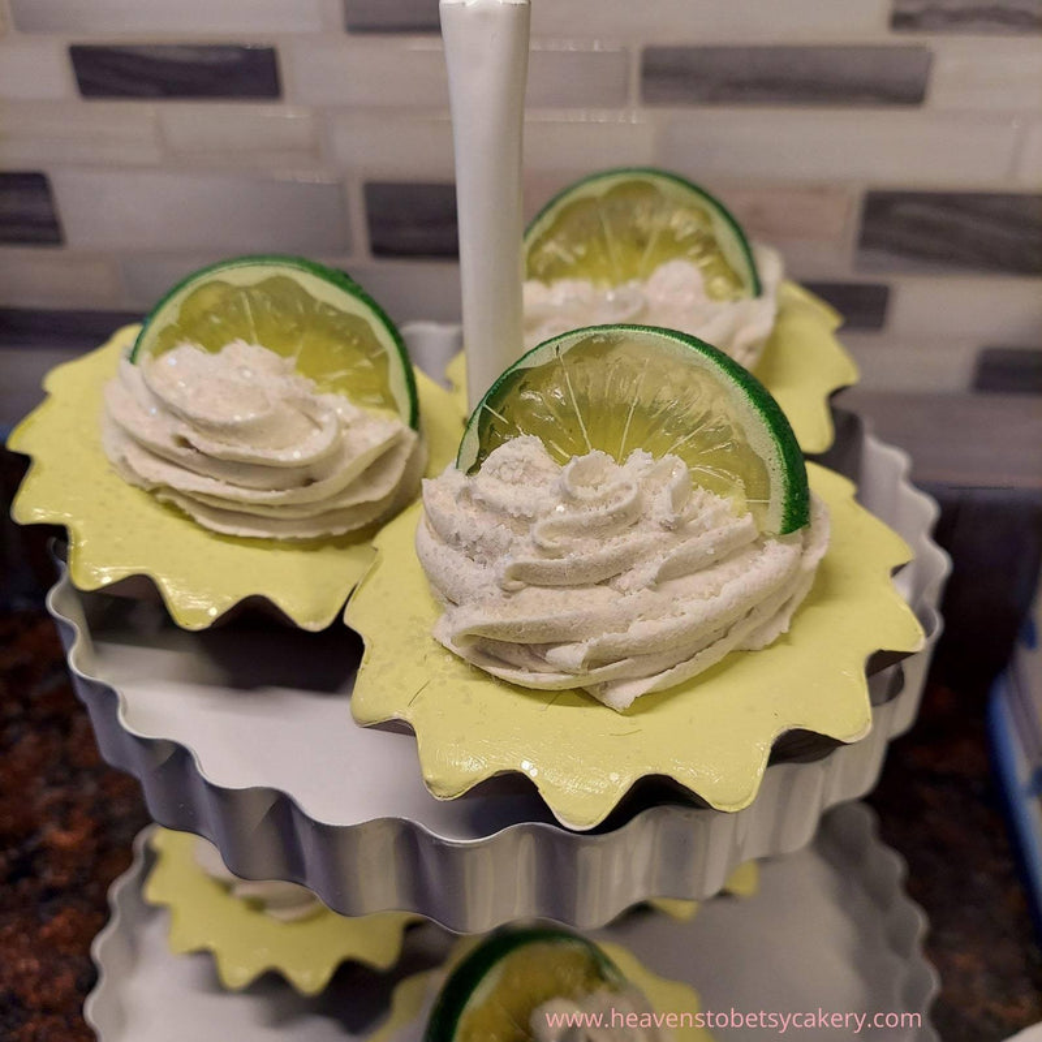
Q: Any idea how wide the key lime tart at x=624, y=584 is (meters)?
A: 0.081 m.
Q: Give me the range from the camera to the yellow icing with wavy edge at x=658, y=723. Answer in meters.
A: 0.228 m.
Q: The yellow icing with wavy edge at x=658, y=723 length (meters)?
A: 0.084 m.
